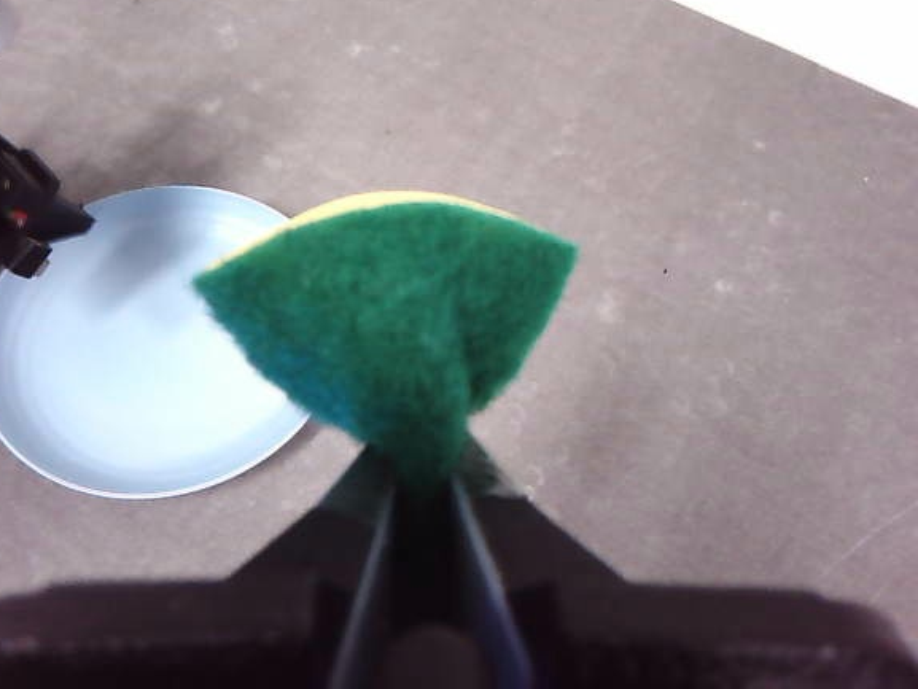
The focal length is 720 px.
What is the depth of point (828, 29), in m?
0.61
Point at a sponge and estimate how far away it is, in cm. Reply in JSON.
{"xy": [388, 307], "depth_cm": 10.1}
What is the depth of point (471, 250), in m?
0.10
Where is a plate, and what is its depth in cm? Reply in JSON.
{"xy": [110, 379], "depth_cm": 40.5}
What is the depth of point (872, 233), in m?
0.54
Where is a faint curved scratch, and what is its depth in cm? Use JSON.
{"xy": [888, 522], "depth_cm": 42.4}
